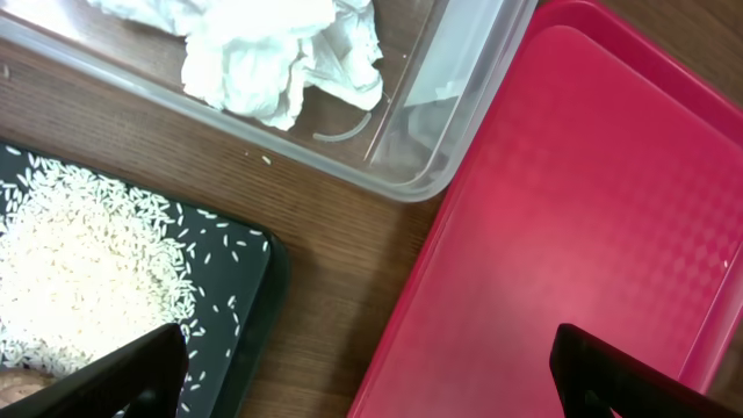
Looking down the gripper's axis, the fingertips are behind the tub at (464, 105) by 3.3 in.
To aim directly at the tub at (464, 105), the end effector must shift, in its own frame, up.
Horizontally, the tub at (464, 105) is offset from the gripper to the right.
